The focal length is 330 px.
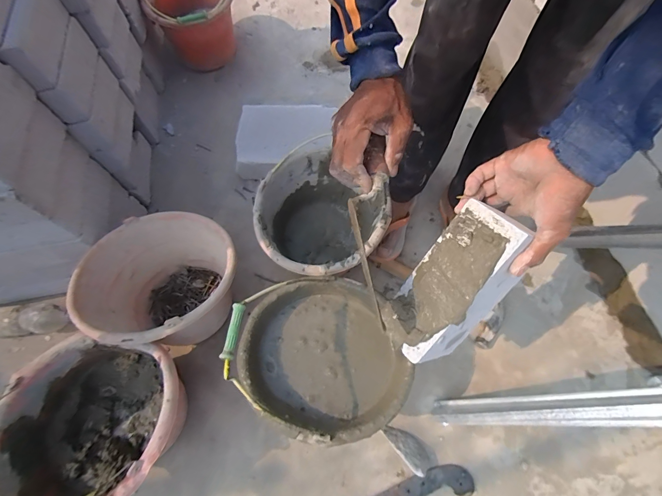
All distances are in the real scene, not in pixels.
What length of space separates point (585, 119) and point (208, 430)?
2.605 feet

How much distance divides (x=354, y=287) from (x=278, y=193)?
0.927ft

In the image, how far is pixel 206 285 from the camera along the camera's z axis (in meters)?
0.807

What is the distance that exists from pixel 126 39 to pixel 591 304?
1.302m

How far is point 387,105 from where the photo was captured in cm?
37.6

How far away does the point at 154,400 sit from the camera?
0.640 m

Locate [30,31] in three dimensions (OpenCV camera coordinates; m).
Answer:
(-0.488, -0.353, 0.541)

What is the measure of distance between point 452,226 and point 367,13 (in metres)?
0.253

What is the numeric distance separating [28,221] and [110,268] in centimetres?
16.7

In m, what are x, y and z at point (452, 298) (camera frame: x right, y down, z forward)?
(0.136, 0.056, 0.371)

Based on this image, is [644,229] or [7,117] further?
[644,229]

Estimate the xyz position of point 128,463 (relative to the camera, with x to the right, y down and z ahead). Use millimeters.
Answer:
(-350, 373, 575)

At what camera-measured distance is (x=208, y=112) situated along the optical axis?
1.045 meters

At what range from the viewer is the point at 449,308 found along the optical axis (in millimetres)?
376

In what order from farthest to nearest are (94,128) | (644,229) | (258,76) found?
(258,76), (94,128), (644,229)

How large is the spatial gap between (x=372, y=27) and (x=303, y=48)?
928 mm

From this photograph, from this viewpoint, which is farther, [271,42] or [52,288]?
[271,42]

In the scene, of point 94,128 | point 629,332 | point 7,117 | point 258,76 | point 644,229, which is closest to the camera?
point 7,117

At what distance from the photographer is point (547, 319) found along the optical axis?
768 millimetres

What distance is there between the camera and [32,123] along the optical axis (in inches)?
21.27

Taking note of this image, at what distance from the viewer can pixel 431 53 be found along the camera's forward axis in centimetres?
51.7

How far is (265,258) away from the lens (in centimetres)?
86.6

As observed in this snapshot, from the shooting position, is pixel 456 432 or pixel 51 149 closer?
pixel 51 149
